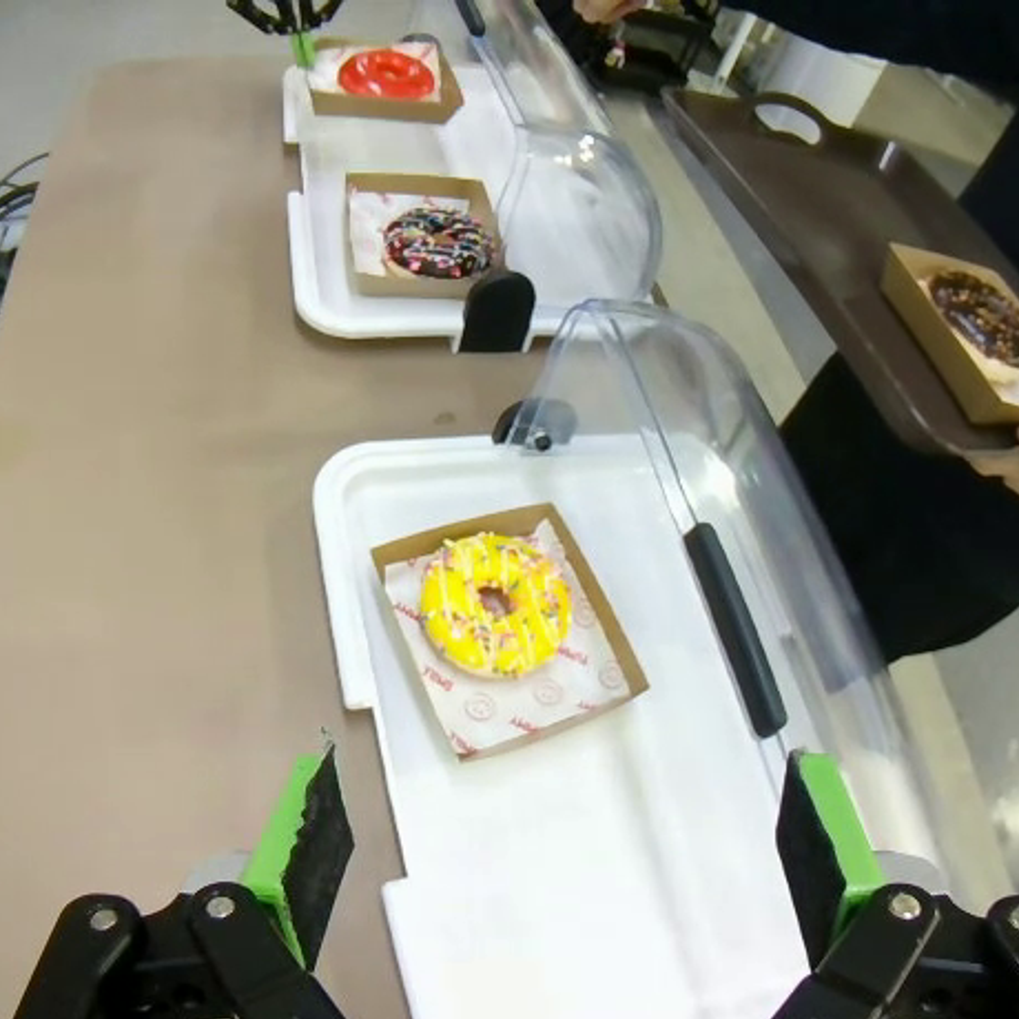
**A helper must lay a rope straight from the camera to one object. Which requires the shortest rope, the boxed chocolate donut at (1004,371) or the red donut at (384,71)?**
the boxed chocolate donut

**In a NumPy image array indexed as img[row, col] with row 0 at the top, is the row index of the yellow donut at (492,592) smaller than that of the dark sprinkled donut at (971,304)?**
no

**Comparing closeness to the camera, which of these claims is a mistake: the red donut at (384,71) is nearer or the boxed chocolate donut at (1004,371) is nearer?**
the red donut is nearer

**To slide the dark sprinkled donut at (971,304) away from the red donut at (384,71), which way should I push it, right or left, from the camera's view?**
right

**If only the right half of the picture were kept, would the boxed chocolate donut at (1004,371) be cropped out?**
no

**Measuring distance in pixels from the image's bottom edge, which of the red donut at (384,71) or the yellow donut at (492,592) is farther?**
the red donut

